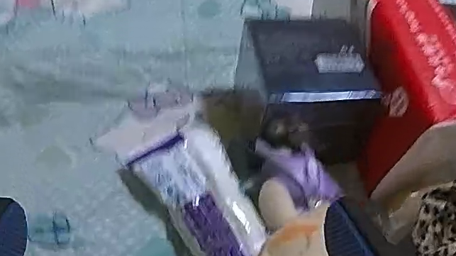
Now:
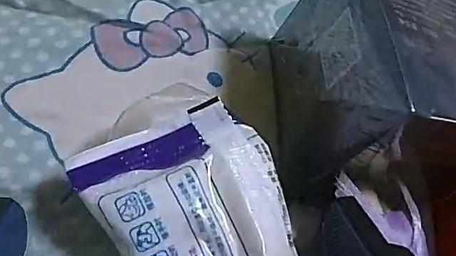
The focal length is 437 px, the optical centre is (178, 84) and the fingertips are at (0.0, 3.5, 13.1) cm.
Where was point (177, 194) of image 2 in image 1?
[174, 159]
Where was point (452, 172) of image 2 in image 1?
[342, 131]
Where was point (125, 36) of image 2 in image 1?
[146, 104]
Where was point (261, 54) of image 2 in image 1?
[228, 97]
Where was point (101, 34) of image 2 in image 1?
[133, 105]
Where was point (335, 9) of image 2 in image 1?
[247, 63]
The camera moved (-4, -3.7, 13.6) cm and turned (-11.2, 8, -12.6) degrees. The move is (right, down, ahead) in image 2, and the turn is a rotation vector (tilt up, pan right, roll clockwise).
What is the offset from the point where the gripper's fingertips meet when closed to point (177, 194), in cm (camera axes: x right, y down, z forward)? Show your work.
In image 1: (174, 159)
Lens distortion: small
With the camera's turn undone = (174, 159) rotated by (11.2, -8, 12.6) degrees = (106, 64)
Disparity in y = 64 - 194 = -130 px
Pixels from centre = 64 - 84 = -20 px
Depth = (focal length · move down - pixels from centre · move ahead) / disparity = (437 · (-3.7) - (-20) · 13.6) / (-130) = (-1616.9 - (-272)) / (-130) = -1344.9 / (-130) = 10.3 cm
Right of the camera = (x - centre x) · depth / focal length = (177 - 178) · 10.3 / 437 = 0.0 cm
Down from the camera = (y - centre y) · depth / focal length = (194 - 84) · 10.3 / 437 = 2.6 cm
From the fingertips = (right, down, depth) - fingertips = (0.0, 2.6, 10.3) - (0.0, 3.5, 13.1) = (0.0, -0.9, -2.8) cm
Would closing now pinch that exact spot? maybe
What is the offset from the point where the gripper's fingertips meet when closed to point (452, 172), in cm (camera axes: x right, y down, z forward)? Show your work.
In image 1: (342, 131)
Lens distortion: too large to triangulate
Depth ≈ 13.7 cm
Right of the camera ≈ 10.2 cm
Down from the camera ≈ 3.3 cm
From the fingertips = (right, down, depth) - fingertips = (10.2, 3.3, 13.7) - (0.0, 3.5, 13.1) = (10.2, -0.2, 0.6) cm
Would closing now pinch that exact spot? no
